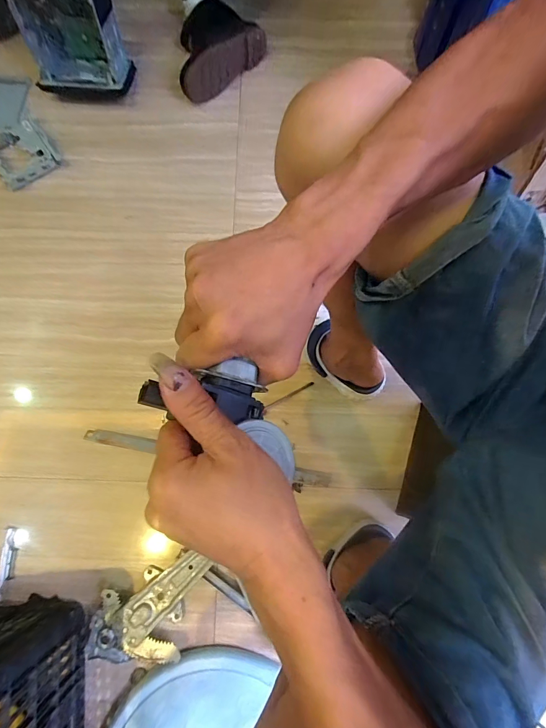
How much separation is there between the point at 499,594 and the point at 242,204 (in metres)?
0.82

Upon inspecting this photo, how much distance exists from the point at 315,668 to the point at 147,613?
530 millimetres

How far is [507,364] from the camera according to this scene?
36.0cm

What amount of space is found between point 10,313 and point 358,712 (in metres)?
0.87

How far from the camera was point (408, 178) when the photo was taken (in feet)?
0.77

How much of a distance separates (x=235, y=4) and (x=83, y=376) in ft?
2.94

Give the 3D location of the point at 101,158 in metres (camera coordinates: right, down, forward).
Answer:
(-0.398, -0.459, 0.842)

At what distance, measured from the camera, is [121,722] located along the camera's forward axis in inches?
19.10

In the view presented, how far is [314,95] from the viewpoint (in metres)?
0.29

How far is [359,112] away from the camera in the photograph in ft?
0.95

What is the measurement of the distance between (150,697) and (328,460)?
49.5 centimetres

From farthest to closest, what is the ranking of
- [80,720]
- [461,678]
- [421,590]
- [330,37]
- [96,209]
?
[330,37], [96,209], [80,720], [421,590], [461,678]

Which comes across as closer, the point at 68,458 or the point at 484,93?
the point at 484,93

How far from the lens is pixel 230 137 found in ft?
2.82

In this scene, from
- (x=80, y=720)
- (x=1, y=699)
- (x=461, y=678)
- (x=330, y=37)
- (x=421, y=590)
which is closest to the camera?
(x=461, y=678)

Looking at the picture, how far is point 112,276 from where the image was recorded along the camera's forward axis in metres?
0.77

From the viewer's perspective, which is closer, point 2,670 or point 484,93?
point 484,93

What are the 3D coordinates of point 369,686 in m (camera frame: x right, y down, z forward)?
(0.050, 0.171, 0.168)

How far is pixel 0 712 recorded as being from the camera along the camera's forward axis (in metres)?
0.36

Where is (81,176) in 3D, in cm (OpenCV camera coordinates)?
(-43.9, -41.5, 82.6)

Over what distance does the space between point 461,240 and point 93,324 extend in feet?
2.22

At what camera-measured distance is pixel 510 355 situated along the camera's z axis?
355mm

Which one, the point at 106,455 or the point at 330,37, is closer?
the point at 106,455
